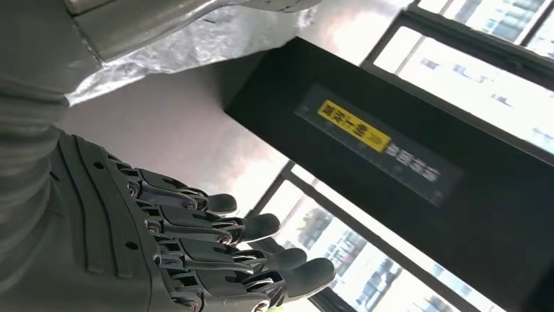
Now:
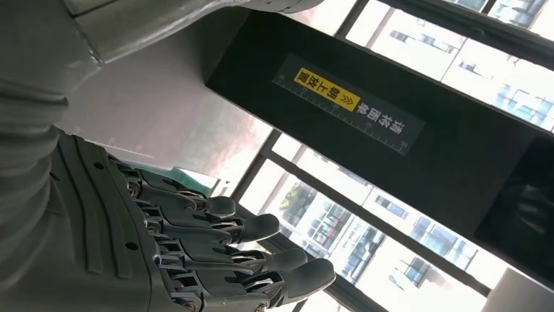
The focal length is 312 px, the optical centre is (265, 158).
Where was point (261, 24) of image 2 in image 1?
[287, 52]
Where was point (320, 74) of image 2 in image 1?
[347, 109]
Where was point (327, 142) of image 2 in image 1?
[350, 183]
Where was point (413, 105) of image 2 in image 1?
[449, 150]
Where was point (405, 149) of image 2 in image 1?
[439, 199]
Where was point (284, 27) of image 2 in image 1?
[309, 56]
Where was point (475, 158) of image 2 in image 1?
[520, 217]
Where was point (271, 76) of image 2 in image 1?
[294, 106]
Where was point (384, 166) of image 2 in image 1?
[413, 216]
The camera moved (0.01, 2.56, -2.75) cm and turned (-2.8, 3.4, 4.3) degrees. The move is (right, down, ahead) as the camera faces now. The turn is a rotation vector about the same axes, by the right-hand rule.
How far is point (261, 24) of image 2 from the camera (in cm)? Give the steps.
In image 1: (287, 52)
Lens distortion: small
With the camera's turn undone = (287, 52) rotated by (2.8, -3.4, -4.3) degrees = (260, 34)
Disparity in y = 34 - 24 = 10 px
Pixels from centre = 34 - 158 = -124 px
Depth = (focal length * move down - pixels from centre * move ahead) / disparity = (312 * 2.56 - (-124) * (-2.75)) / 10 = (798.72 - 341) / 10 = 457.72 / 10 = 45.8 cm
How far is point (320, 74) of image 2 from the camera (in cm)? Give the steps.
In image 1: (347, 109)
Lens distortion: small
With the camera's turn undone = (347, 109) rotated by (2.8, -3.4, -4.3) degrees = (324, 89)
Disparity in y = 89 - 74 = 15 px
Pixels from centre = 89 - 158 = -69 px
Depth = (focal length * move down - pixels from centre * move ahead) / disparity = (312 * 2.56 - (-69) * (-2.75)) / 15 = (798.72 - 189.75) / 15 = 608.97 / 15 = 40.6 cm
